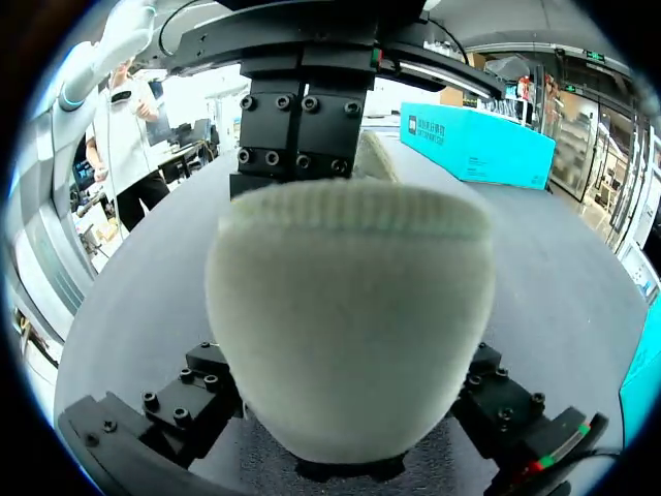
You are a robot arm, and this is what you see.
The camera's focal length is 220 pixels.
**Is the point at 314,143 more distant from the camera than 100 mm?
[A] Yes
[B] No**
[B]

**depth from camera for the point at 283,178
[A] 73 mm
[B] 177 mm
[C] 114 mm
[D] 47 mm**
[A]

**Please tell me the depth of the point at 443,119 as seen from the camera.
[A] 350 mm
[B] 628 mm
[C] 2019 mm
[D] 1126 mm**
[A]

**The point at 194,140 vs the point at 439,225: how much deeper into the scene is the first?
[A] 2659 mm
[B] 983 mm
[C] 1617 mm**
[C]

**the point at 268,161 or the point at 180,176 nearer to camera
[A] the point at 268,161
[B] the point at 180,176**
[A]

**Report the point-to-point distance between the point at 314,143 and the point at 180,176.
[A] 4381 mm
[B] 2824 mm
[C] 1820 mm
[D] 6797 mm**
[A]

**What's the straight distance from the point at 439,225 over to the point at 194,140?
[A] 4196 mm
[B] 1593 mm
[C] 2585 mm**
[C]

